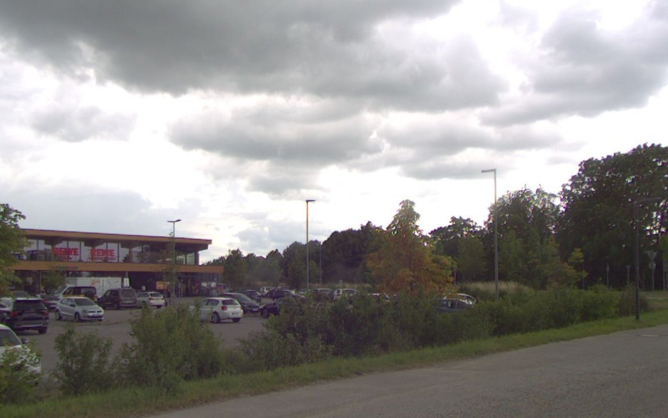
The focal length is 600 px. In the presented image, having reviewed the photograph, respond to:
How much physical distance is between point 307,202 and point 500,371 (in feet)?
119

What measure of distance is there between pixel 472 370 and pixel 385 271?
10.3m

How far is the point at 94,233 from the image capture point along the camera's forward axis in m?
72.7

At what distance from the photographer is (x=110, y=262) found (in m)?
67.6

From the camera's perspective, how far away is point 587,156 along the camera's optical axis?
7878cm

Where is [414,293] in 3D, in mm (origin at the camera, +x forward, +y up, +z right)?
(18328, -2464, 2358)

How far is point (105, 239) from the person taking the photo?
251ft

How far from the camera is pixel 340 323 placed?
15663 mm

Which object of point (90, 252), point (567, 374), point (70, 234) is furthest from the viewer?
point (70, 234)

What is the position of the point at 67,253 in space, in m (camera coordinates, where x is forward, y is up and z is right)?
(63.76, -4.73, -29.81)

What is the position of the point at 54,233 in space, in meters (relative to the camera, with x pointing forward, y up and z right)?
(68.83, -2.77, -33.70)

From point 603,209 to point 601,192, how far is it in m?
7.19

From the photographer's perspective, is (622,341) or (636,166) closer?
(622,341)

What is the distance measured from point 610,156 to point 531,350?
232ft

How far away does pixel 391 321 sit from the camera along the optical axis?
60.3 ft

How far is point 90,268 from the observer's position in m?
65.7

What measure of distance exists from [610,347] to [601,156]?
227 ft

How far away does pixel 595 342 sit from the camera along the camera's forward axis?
48.0 ft

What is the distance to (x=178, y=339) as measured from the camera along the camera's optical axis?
11388 mm

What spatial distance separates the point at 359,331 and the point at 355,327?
40 cm

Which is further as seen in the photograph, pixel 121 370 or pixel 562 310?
pixel 562 310

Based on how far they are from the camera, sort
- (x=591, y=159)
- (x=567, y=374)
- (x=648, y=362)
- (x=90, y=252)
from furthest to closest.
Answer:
(x=591, y=159)
(x=90, y=252)
(x=648, y=362)
(x=567, y=374)

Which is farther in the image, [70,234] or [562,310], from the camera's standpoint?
[70,234]
